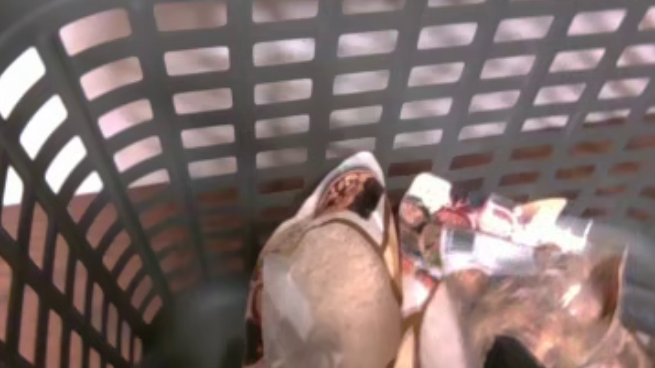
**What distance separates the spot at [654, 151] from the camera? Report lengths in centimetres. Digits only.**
36.2

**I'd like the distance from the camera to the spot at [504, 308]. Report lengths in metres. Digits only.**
0.277

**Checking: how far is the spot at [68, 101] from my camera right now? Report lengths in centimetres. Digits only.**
22.0

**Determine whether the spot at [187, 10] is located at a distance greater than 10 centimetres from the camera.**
Yes

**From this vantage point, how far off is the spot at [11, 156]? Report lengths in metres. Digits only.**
0.197

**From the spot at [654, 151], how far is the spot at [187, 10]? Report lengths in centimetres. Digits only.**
28.9

